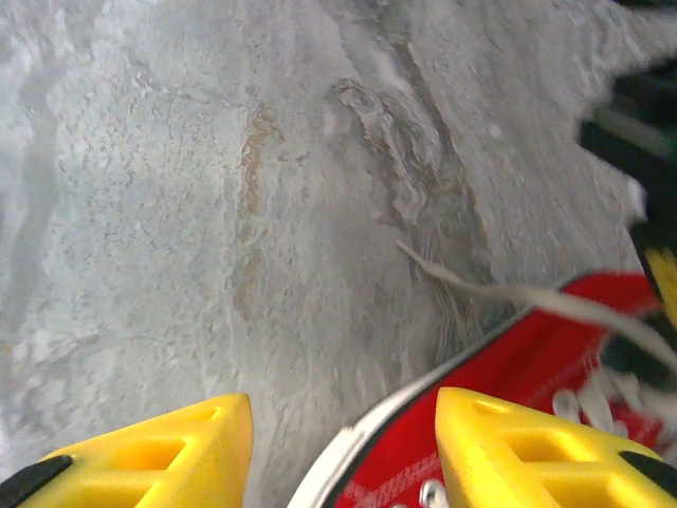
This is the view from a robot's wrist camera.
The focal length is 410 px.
> To tow the red shoe located at 551,364 closer to the centre of the photo, which side of it should the rope be tied to, left or right?
left
> Shove the marble located at 219,164 toward the red shoe located at 551,364: does it go right or left in this picture?
right
> A scan reads the image's pixels row by row starting from the top. Which does it reach first, the red shoe located at 551,364 or the marble located at 219,164?
the marble
